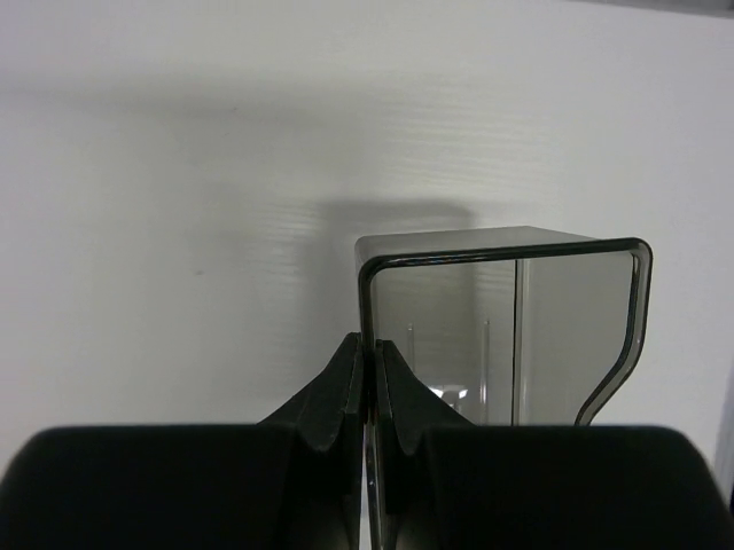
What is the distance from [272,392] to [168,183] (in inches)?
4.39

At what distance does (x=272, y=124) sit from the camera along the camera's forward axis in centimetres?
20.5

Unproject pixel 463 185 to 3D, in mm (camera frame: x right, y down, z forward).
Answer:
(42, -46, 216)

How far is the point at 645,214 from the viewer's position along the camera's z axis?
226 mm

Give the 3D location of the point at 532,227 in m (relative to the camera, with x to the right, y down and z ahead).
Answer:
(0.075, -0.025, 0.216)

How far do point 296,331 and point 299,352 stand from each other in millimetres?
11

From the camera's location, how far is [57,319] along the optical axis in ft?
0.69

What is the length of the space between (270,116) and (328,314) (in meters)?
0.10

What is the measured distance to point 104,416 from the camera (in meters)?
0.22

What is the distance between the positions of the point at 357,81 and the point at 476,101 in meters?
0.06

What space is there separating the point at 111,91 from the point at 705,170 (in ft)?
0.94

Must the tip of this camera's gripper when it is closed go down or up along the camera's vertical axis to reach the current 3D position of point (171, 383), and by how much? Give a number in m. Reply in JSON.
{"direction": "down", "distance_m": 0.029}

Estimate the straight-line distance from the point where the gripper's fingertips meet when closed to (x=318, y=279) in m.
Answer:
0.08

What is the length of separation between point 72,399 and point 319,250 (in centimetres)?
14.2

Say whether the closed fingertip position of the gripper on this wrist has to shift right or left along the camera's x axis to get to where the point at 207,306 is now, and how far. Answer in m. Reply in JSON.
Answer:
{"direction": "left", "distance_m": 0.078}

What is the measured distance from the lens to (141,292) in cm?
21.3

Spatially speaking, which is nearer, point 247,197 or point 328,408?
point 328,408

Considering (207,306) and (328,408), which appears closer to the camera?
(328,408)

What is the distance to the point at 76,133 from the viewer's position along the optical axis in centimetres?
19.9

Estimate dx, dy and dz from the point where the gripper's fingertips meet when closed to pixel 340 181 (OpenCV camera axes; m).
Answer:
(-0.014, -0.068, 0.063)

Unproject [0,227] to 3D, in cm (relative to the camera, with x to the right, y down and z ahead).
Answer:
(-17.1, -2.4, 20.3)

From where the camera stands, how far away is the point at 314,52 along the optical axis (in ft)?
0.66

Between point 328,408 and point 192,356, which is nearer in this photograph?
point 328,408

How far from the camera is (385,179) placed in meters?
0.21

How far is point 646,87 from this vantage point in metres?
0.21
